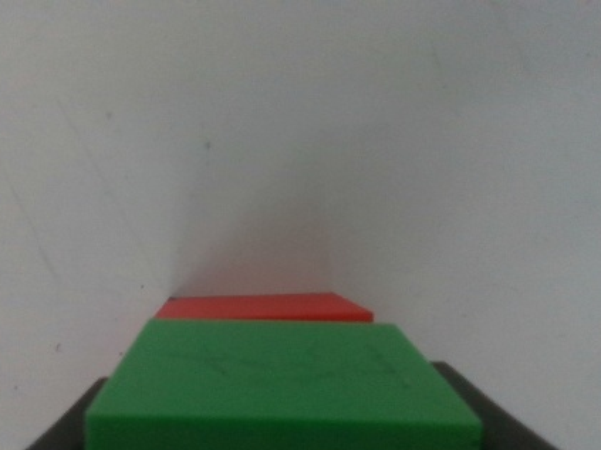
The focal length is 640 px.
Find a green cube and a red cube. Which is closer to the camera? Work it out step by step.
Green cube: at (284, 412), depth ≈ 9.4 cm
Red cube: at (263, 307), depth ≈ 18.3 cm
Compare the depths: 9.4 < 18.3
Closer: green cube
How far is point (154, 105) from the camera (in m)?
0.191
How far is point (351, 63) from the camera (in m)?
0.192
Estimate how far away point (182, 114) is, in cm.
19.2
